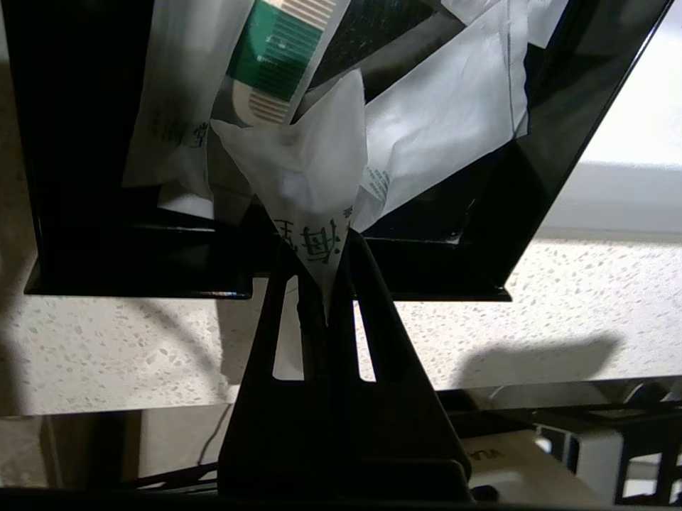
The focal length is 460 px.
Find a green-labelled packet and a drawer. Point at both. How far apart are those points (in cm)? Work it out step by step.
Green-labelled packet: at (275, 50), depth ~ 17.4 cm
Drawer: at (77, 212), depth ~ 20.1 cm
Offset across the image ~ 10.5 cm
Depth offset = 20.1 - 17.4 = 2.7 cm
Distance = sqrt(offset across the image**2 + depth offset**2) = sqrt(10.5**2 + 2.7**2) = 10.8 cm
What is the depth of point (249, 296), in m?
0.20
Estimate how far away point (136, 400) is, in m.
0.28
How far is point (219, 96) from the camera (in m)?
0.18
